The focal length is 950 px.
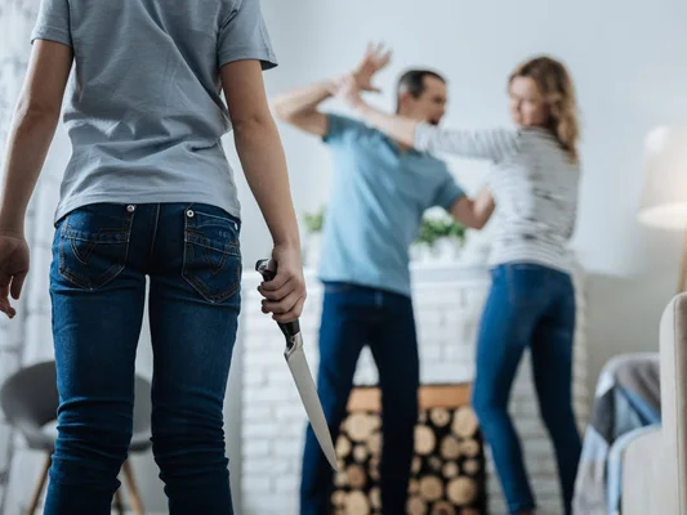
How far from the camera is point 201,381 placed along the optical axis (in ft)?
3.28

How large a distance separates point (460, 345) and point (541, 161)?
1.18 meters

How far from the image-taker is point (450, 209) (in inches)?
112

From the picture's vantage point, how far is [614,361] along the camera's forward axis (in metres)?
2.23

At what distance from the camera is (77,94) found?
3.51ft

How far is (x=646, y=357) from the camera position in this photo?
7.29 feet

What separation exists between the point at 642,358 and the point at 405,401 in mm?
611

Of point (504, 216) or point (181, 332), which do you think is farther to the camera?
point (504, 216)

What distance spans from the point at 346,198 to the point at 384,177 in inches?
4.9

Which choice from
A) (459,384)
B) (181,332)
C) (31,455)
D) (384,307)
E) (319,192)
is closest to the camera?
(181,332)

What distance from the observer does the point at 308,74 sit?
4374mm

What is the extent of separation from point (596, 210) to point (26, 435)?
2423 millimetres

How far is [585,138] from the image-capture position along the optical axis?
3.98 metres

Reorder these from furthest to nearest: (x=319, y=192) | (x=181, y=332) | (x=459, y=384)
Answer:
(x=319, y=192), (x=459, y=384), (x=181, y=332)

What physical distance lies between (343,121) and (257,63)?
1.65m

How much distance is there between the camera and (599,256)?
389 cm

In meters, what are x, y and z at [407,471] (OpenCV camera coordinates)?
(0.17, 0.56, 2.48)

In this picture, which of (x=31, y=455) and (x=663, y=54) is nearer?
(x=31, y=455)

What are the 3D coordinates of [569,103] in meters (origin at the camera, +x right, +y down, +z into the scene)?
(0.62, -0.43, 2.61)

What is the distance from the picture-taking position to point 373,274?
8.08 feet

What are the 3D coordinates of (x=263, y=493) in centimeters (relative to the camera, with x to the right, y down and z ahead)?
(-31, 93, 372)

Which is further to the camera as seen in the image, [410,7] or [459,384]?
[410,7]

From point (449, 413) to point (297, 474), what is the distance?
25.5 inches
